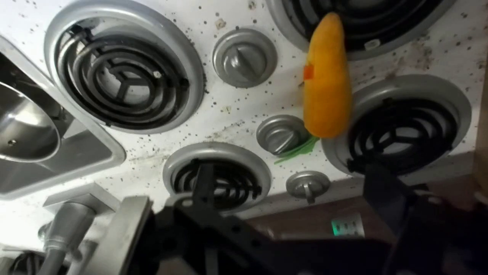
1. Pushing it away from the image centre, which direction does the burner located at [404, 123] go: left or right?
right
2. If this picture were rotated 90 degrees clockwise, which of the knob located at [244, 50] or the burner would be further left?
the burner
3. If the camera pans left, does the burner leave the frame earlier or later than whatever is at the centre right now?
earlier
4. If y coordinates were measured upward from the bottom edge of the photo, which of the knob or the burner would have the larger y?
the knob
